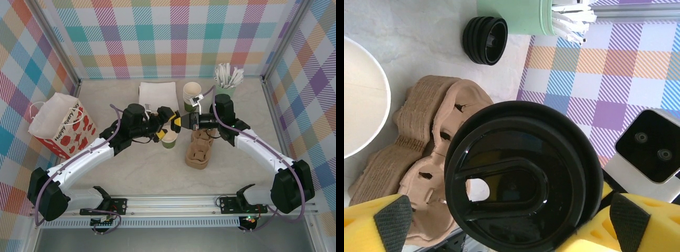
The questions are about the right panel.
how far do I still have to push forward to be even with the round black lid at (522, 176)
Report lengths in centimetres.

Approximately 1.5 centimetres.

